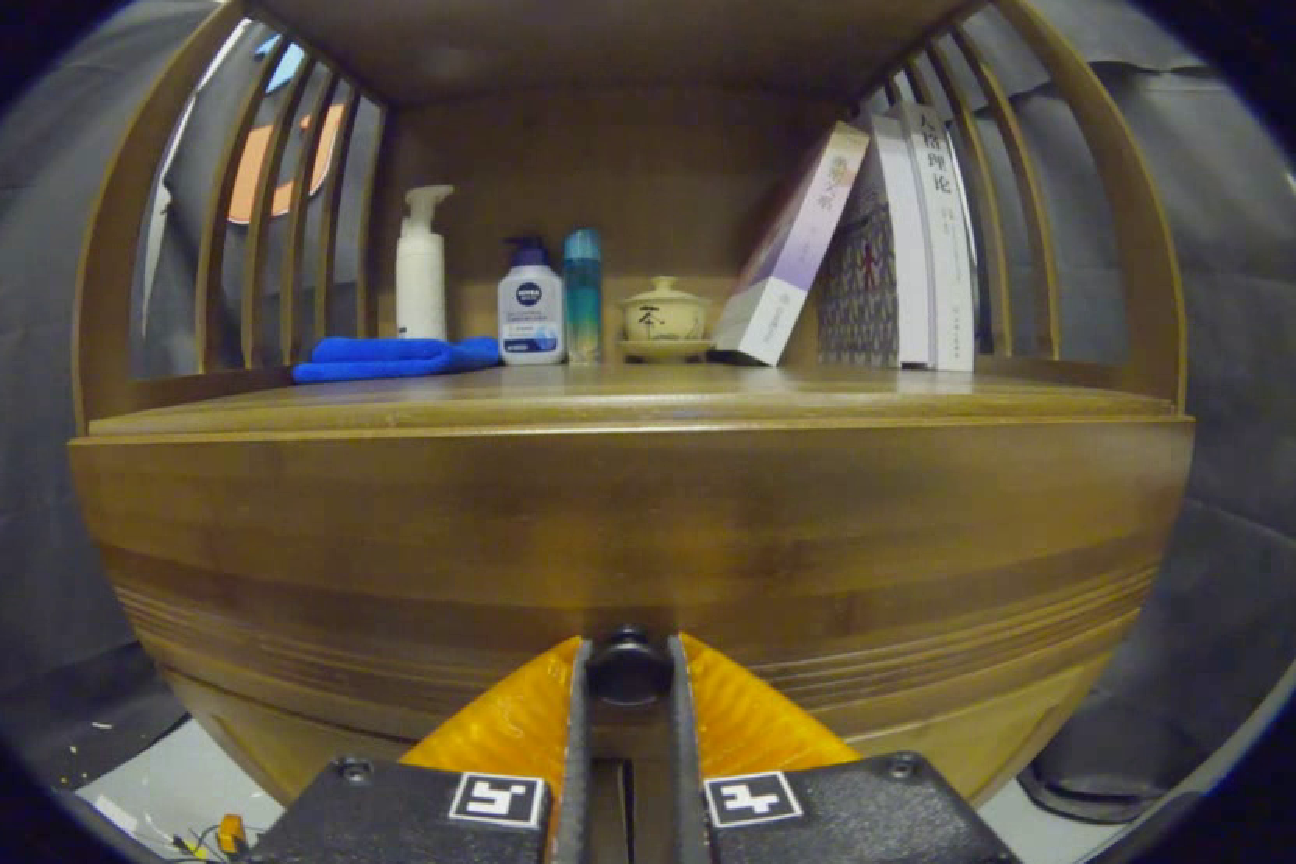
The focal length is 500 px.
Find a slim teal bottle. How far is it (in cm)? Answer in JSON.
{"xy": [584, 246], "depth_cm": 41.6}
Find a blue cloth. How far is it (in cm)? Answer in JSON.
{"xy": [349, 360], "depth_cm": 33.0}
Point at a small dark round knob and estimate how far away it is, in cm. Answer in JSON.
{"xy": [626, 663], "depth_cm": 12.4}
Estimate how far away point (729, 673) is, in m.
0.120
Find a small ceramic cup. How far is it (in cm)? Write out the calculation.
Location: (661, 313)
Edge pixels: (622, 308), (706, 308)
Size in pixels = 706 - 622 = 84 px
Actual size ≈ 7.0 cm
Depth = focal length × actual size / size in pixels = 500 × 7.0 / 84 = 41.7 cm
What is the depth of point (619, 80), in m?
0.399
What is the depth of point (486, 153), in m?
0.425
